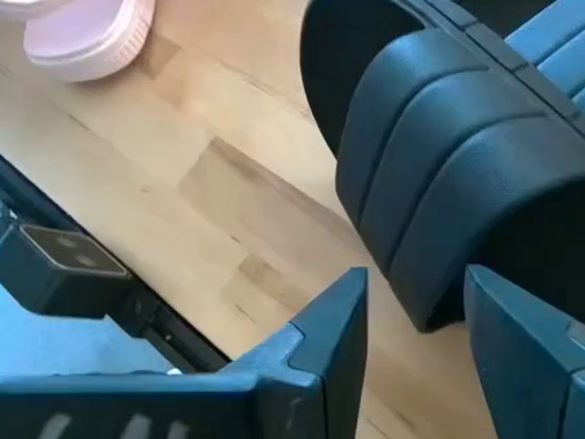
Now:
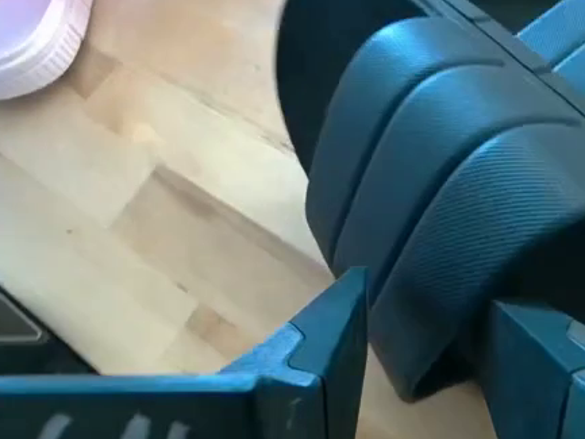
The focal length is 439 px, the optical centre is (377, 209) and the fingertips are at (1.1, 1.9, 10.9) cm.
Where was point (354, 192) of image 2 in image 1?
[373, 176]
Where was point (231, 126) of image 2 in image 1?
[275, 104]
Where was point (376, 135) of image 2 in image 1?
[388, 132]
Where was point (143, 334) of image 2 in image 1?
[203, 275]
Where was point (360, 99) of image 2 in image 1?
[374, 102]
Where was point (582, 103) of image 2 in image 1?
[554, 96]
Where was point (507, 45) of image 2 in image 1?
[492, 50]
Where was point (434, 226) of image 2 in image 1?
[433, 203]
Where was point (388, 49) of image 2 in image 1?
[395, 61]
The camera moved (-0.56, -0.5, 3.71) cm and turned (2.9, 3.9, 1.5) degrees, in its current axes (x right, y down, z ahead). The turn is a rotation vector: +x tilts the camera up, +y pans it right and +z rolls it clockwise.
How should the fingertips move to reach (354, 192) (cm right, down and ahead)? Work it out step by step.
Match in image 1: (373, 176)
Lens distortion: too large to triangulate
Depth ≈ 11.4 cm
Right of the camera = (x - centre x) * depth / focal length = (354 - 377) * 11.4 / 439 = -0.6 cm
Down from the camera = (y - centre y) * depth / focal length = (192 - 209) * 11.4 / 439 = -0.4 cm
Offset = (right, down, depth) - fingertips = (-0.6, -0.4, 11.4) - (1.1, 1.9, 10.9) = (-1.7, -2.3, 0.5) cm
Between the fingers? no
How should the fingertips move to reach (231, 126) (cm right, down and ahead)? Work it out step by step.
Match in image 1: (275, 104)
Lens distortion: small
Corrected for the turn = (275, 104) rotated by (-2.9, -3.9, -1.5) degrees = (242, 129)
Shift in x = 242 - 231 = 11 px
Pixels from centre = 242 - 377 = -135 px
Depth = (focal length * move right - pixels from centre * move ahead) / shift = (439 * (-0.56) - (-135) * 3.71) / 11 = (-245.84 - (-500.85)) / 11 = 255.01 / 11 = 23.2 cm
Right of the camera = (x - centre x) * depth / focal length = (231 - 377) * 23.2 / 439 = -7.7 cm
Down from the camera = (y - centre y) * depth / focal length = (126 - 209) * 23.2 / 439 = -4.4 cm
Offset = (right, down, depth) - fingertips = (-7.7, -4.4, 23.2) - (1.1, 1.9, 10.9) = (-8.8, -6.3, 12.3) cm
Between the fingers? no
